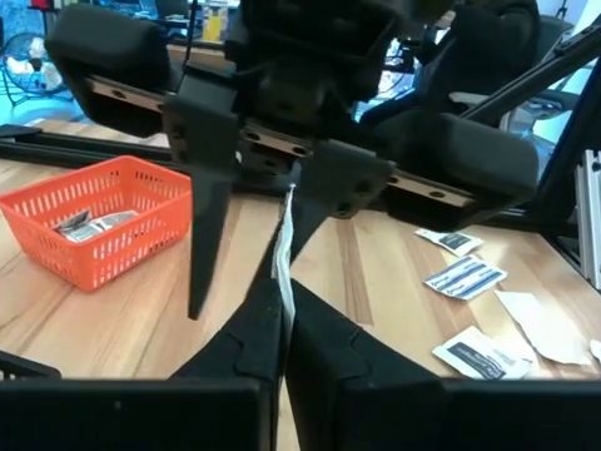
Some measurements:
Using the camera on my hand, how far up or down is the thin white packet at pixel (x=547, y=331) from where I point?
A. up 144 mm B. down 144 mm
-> B
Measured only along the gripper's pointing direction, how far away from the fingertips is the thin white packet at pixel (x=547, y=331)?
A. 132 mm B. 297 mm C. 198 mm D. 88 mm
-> C
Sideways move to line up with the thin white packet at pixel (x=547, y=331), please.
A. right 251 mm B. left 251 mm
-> A
